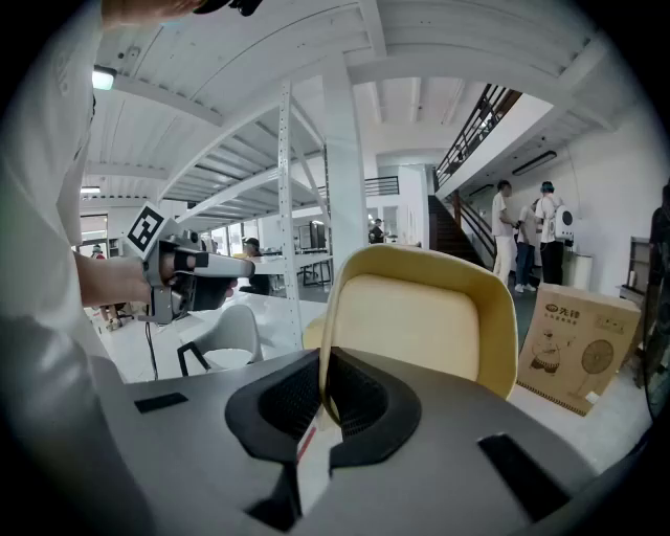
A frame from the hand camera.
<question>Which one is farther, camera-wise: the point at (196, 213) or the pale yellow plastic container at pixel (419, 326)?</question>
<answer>The point at (196, 213)</answer>
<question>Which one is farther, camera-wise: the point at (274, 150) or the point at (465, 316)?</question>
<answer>The point at (274, 150)</answer>
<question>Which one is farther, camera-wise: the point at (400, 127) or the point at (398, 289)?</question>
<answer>The point at (400, 127)</answer>
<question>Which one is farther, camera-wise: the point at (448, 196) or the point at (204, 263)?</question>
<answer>The point at (448, 196)</answer>
